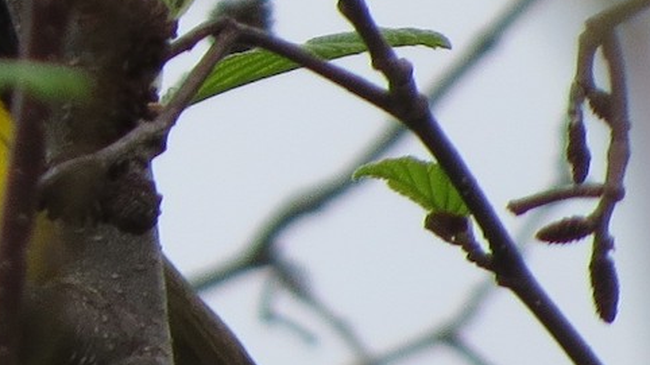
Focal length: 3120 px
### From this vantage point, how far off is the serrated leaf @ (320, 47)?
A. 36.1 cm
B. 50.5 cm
B

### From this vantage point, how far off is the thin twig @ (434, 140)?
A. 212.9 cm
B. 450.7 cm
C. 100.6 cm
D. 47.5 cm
D

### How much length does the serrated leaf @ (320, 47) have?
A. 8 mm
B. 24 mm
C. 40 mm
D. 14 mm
C

